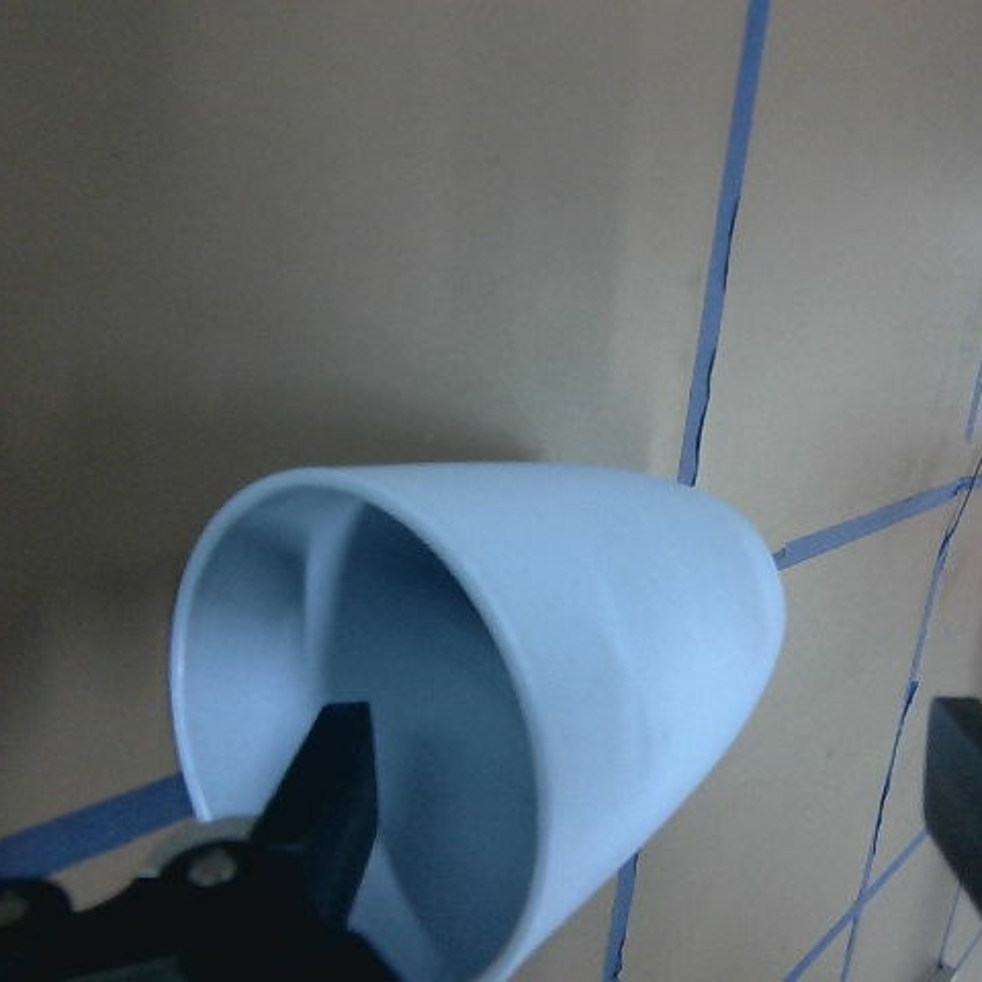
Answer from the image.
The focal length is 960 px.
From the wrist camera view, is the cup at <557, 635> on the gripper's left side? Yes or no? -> yes
